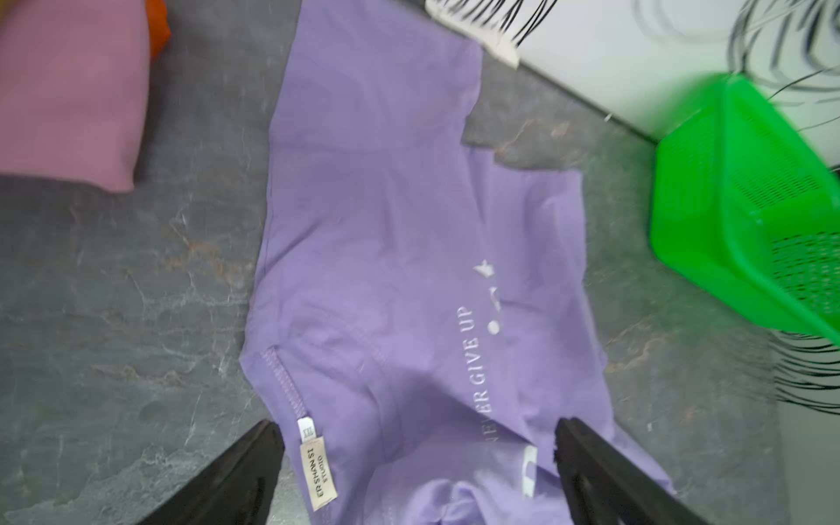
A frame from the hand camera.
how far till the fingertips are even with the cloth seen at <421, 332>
15.0 cm
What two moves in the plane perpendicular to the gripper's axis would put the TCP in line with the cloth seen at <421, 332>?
right: 0.4 cm and down: 8.3 cm
